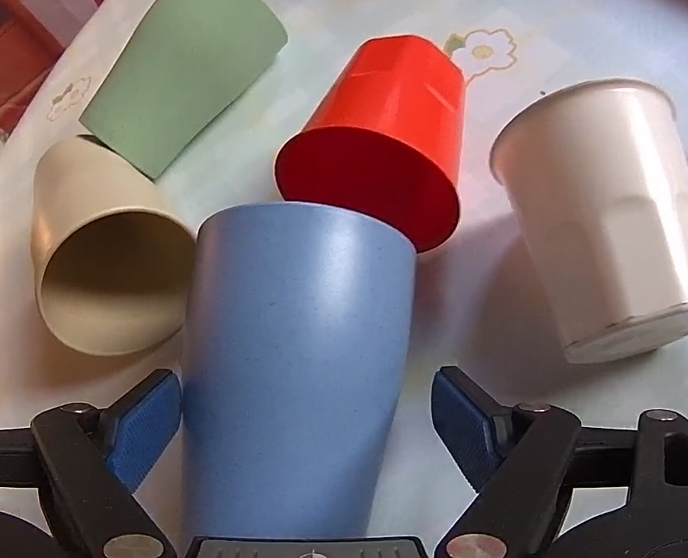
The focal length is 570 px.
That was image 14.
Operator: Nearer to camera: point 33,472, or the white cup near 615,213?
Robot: point 33,472
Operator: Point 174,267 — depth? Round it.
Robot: 0.24m
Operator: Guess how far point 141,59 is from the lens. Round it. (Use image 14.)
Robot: 0.26m
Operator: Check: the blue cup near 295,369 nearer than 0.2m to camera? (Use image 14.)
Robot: yep
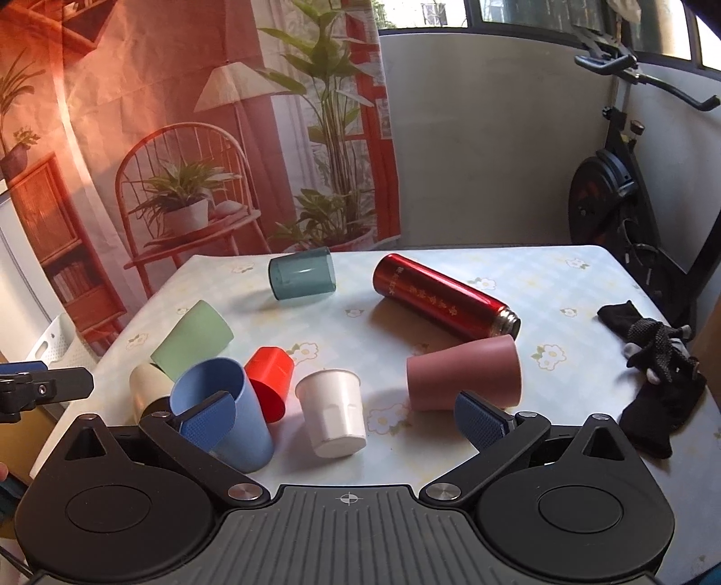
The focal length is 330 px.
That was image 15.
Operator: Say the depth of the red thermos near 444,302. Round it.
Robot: 0.37m
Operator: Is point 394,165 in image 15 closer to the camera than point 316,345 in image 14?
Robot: nope
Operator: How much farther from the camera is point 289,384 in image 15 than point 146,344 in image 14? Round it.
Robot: 0.14m
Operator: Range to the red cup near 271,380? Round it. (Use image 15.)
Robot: 0.32m
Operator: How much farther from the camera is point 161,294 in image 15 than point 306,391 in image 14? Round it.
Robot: 0.48m
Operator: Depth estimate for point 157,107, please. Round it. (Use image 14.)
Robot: 0.26m
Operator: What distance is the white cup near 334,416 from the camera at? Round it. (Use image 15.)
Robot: 0.28m
